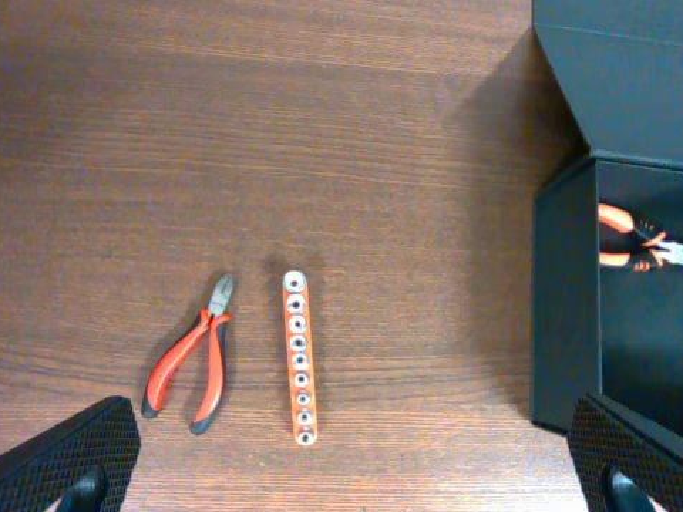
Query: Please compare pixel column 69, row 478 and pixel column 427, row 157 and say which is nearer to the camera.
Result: Pixel column 69, row 478.
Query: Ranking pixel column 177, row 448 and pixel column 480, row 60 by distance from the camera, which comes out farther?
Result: Pixel column 480, row 60.
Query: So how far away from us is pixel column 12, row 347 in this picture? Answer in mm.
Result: About 331 millimeters.
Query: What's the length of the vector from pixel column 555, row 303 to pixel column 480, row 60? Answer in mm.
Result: About 222 millimeters.
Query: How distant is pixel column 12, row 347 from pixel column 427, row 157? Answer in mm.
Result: About 340 millimeters.
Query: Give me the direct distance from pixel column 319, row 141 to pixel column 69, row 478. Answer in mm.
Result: About 329 millimeters.
